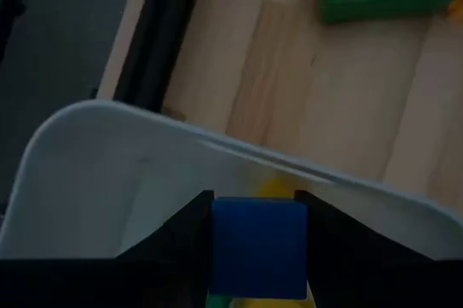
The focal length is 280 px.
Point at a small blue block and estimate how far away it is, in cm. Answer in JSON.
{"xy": [259, 256], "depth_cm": 8.3}
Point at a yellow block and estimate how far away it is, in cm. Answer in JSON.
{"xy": [273, 186], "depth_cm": 14.8}
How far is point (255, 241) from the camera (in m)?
0.083
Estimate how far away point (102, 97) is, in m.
0.164
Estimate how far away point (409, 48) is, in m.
0.149
